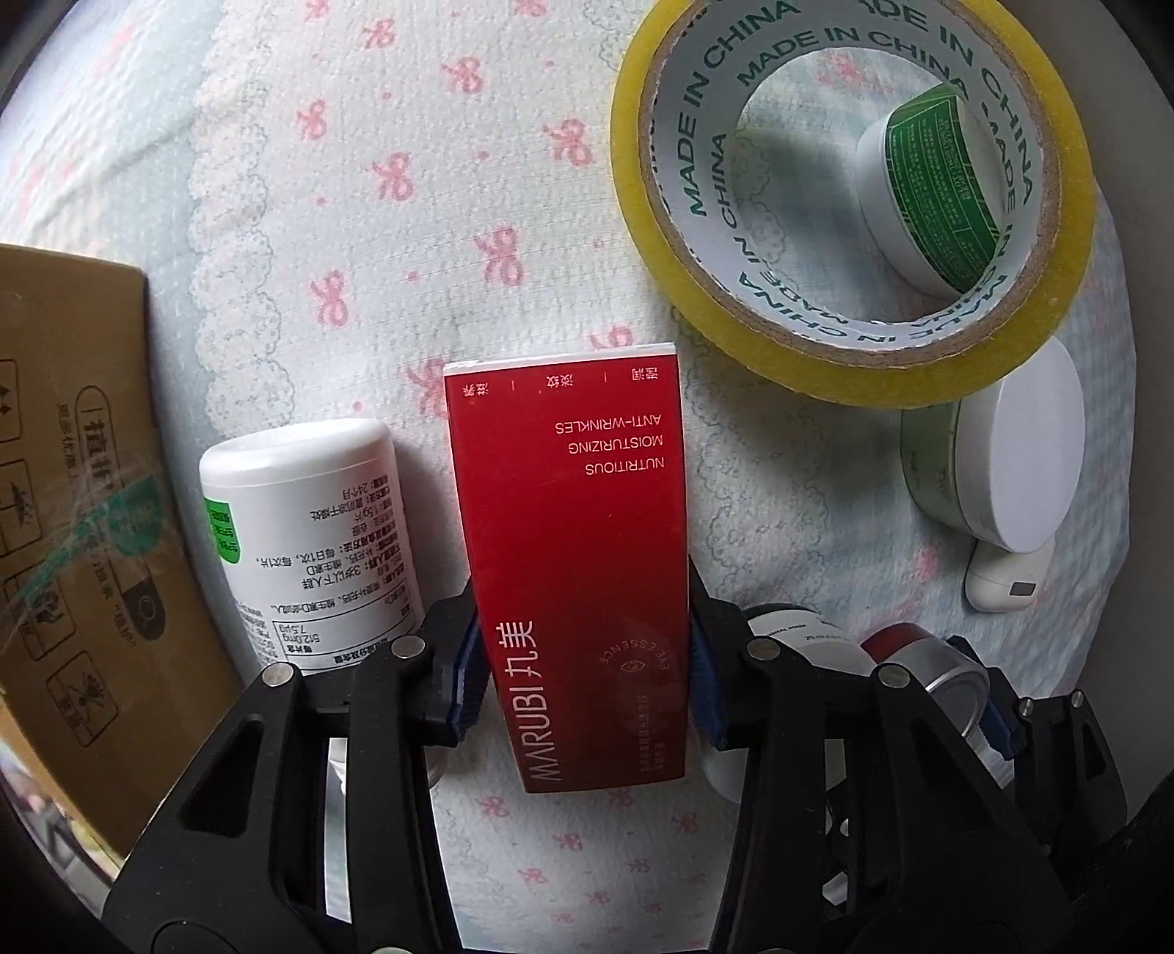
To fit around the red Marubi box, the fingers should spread 0.041 m.
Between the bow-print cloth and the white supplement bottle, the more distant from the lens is the bow-print cloth.
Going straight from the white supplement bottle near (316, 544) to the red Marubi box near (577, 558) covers 0.051 m.
